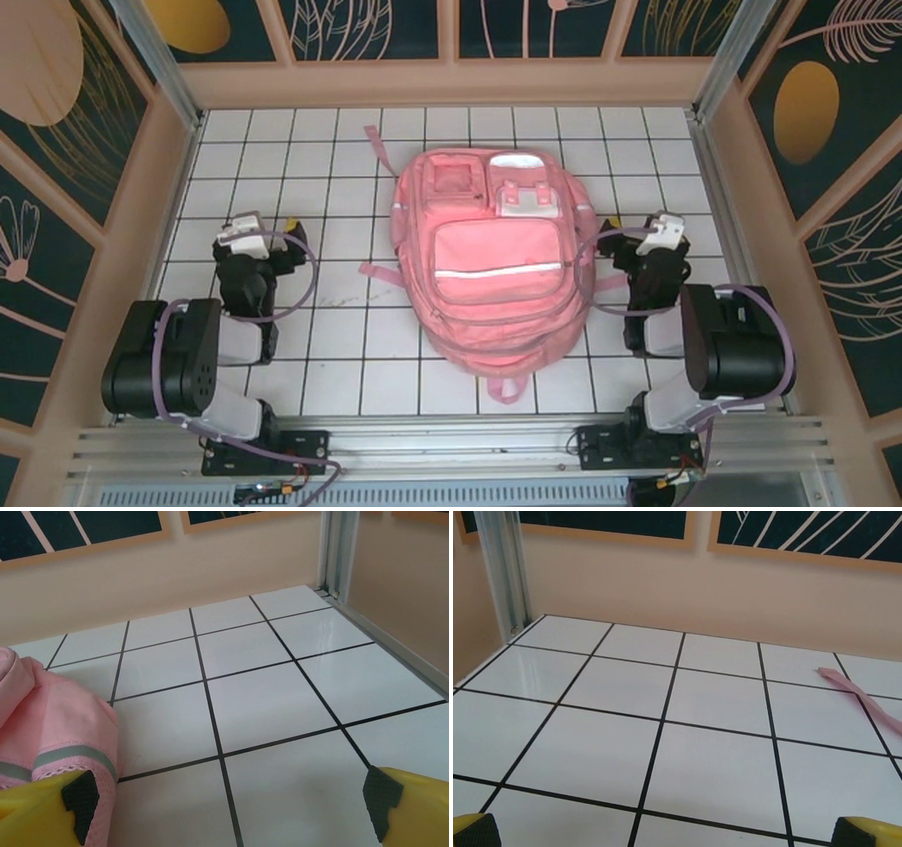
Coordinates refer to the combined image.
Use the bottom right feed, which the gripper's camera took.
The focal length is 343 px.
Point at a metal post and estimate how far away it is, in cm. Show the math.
Pixel: (505, 560)
Opposite edges: (487, 572), (524, 564)
Size in the image = sqrt((524 - 487)^2 + (572 - 564)^2) = 38 px
Physical size ≈ 5.1 cm
Distance from the camera = focal length * physical size / size in the image = 343 * 5.1 / 38 = 46.0 cm
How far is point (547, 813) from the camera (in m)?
0.224
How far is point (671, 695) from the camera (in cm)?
34.5
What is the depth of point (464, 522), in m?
0.394
